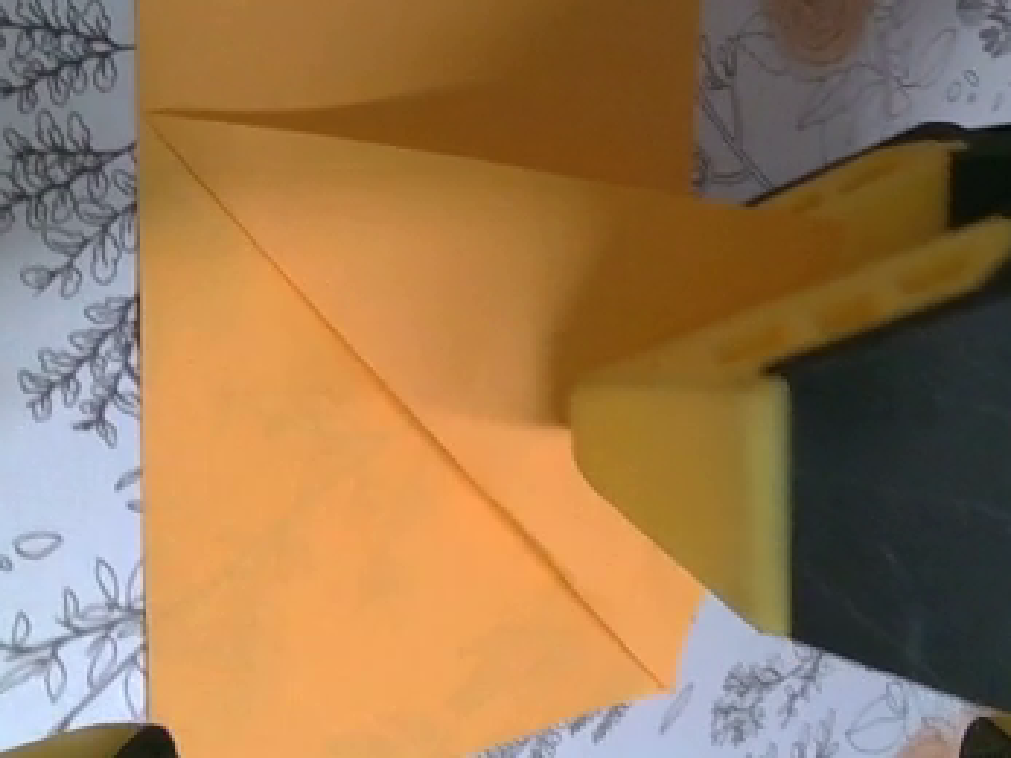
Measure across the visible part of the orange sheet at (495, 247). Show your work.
Real span ≈ 9.9 cm
Opposite edges: (144, 252), (829, 244)
Span in pixels = √((829 − 144)² + (252 − 244)²) = 685 px
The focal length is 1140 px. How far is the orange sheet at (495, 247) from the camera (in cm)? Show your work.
Depth = focal length × real span ÷ span in pixels = 1140 × 9.9 ÷ 685 = 16.5 cm
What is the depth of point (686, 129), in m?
0.203
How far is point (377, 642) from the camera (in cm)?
16.8
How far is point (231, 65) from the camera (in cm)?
14.4
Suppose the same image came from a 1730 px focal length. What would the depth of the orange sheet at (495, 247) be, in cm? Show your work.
Depth = focal length × real span ÷ span in pixels = 1730 × 9.9 ÷ 685 = 25.0 cm
